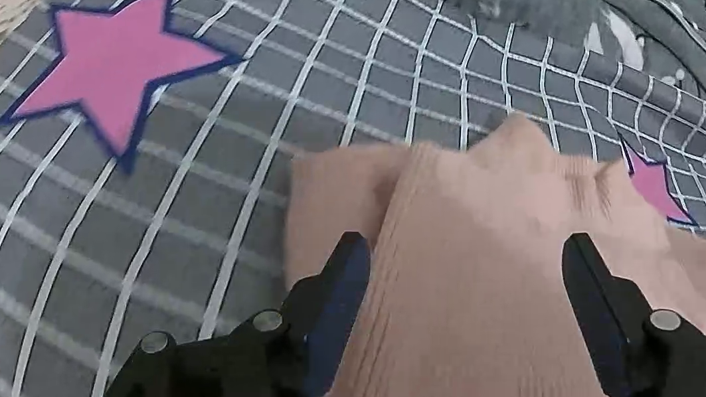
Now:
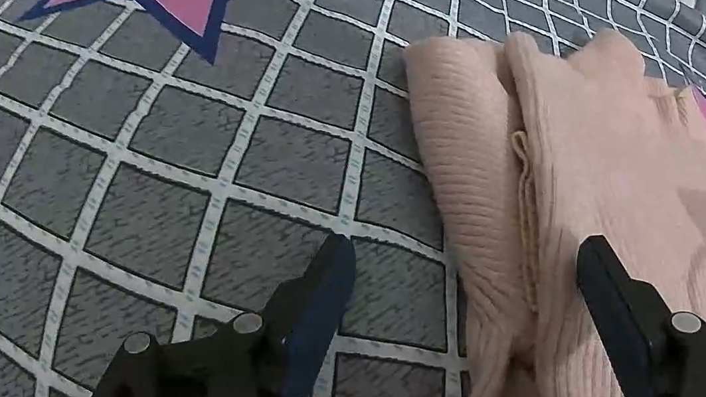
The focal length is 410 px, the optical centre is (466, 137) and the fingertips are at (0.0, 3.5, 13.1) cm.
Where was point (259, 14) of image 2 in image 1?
[171, 129]
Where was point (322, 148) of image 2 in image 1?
[202, 255]
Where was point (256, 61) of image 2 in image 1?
[163, 175]
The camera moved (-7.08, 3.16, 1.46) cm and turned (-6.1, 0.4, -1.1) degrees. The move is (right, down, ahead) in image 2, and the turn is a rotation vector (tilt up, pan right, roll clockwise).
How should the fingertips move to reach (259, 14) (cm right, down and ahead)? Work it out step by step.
Match in image 1: (171, 129)
Lens distortion: too large to triangulate
Depth ≈ 17.1 cm
Right of the camera ≈ -9.9 cm
Down from the camera ≈ -5.9 cm
From the fingertips = (right, down, depth) - fingertips = (-9.9, -5.9, 17.1) - (0.0, 3.5, 13.1) = (-9.9, -9.4, 4.0) cm
Between the fingers? no
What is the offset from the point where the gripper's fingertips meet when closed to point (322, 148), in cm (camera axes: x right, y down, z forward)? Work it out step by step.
Match in image 1: (202, 255)
Lens distortion: too large to triangulate
Depth ≈ 14.4 cm
Right of the camera ≈ -5.3 cm
Down from the camera ≈ 0.4 cm
From the fingertips = (right, down, depth) - fingertips = (-5.3, 0.4, 14.4) - (0.0, 3.5, 13.1) = (-5.3, -3.1, 1.3) cm
Between the fingers? no
